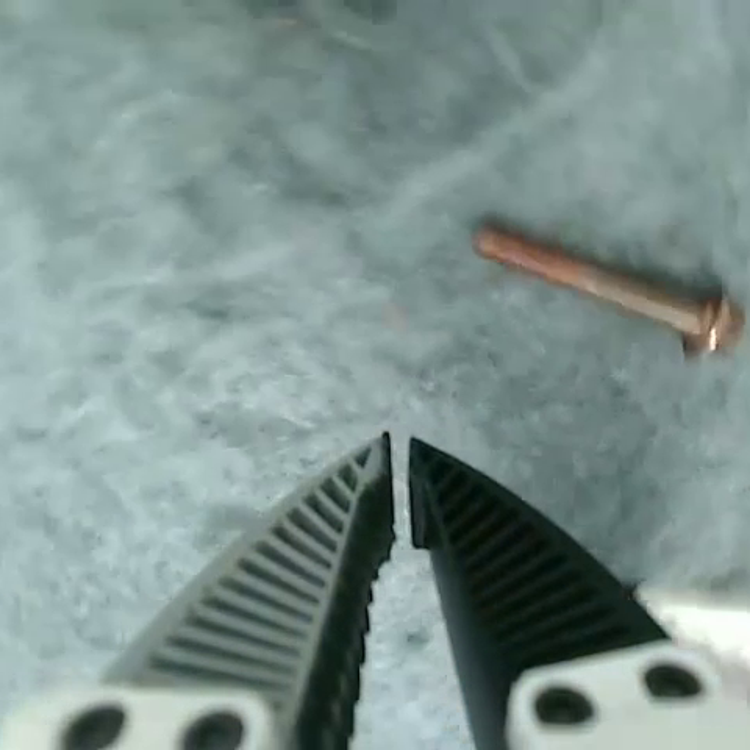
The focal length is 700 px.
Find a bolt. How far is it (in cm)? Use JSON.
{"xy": [605, 289], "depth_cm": 19.6}
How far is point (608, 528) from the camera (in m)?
0.234
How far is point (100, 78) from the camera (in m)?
0.179
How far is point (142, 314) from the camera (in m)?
0.204
